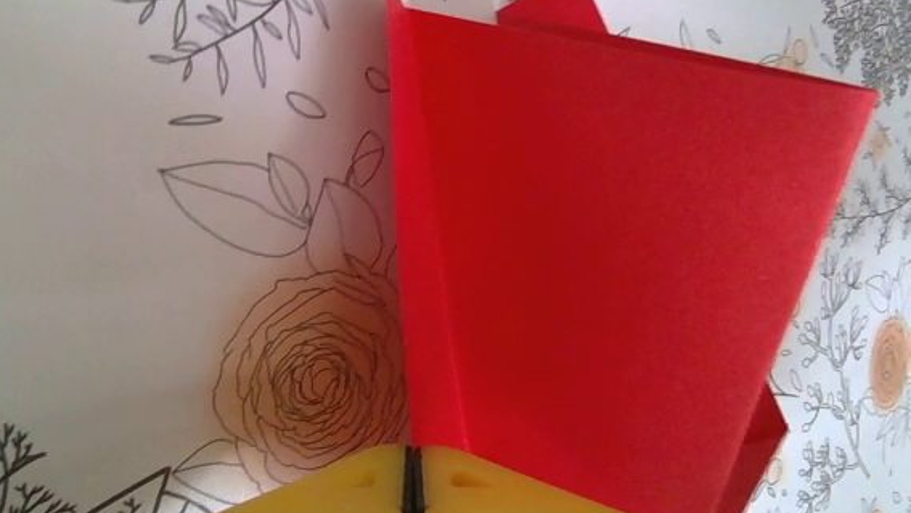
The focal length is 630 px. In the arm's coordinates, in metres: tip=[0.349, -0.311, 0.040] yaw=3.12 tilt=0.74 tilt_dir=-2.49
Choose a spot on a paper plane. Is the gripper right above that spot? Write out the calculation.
Paper plane: at (606, 275)
Going straight down, the gripper lands at: (338, 433)
Error right in the picture ~ 0.048 m
Error up in the picture ~ 0.027 m
Picture right, in the arm's axes = (cos(yaw), sin(yaw)) = (cos(3.12), sin(3.12)) = (-1.000, 0.022)
Picture up, in the arm's axes = (-sin(yaw), cos(yaw)) = (-0.022, -1.000)
Move = error right * picture right + error up * picture up = 0.048 * (-1.000, 0.022) + 0.027 * (-0.022, -1.000) = (-0.049, -0.026) m
Goal = tip + move = (0.349, -0.311) + (-0.049, -0.026) = (0.300, -0.337) m
Distance to move = sqrt((-0.049)**2 + (-0.026)**2) = 0.055 m
Lined up (within 0.02 m)? 0.055 >= 0.02, so no
